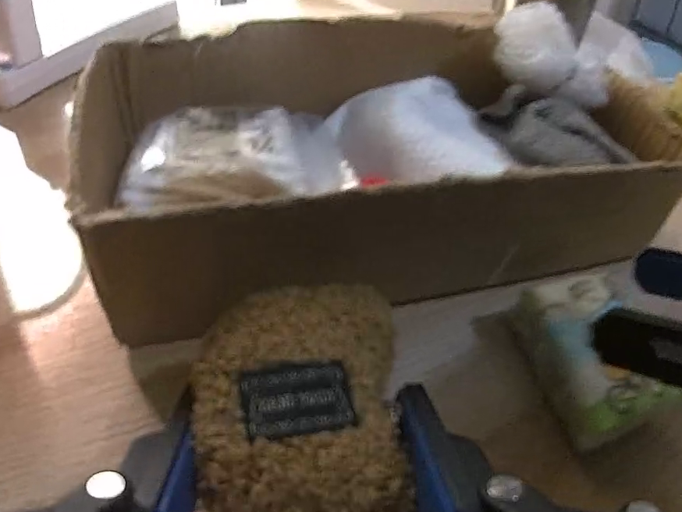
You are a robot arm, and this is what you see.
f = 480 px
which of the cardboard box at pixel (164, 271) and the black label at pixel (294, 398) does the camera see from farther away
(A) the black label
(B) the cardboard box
B
